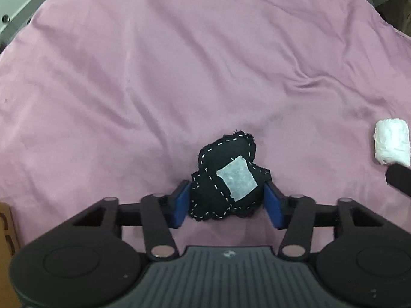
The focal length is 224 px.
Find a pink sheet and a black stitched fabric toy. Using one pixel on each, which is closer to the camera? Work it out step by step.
Pink sheet: pixel (200, 53), depth ≈ 18.9 cm
Black stitched fabric toy: pixel (227, 172), depth ≈ 13.6 cm
Depths: 13.6 < 18.9
Closer to the camera: black stitched fabric toy
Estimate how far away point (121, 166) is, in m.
0.15
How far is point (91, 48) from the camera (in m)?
0.17
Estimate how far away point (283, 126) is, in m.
0.18
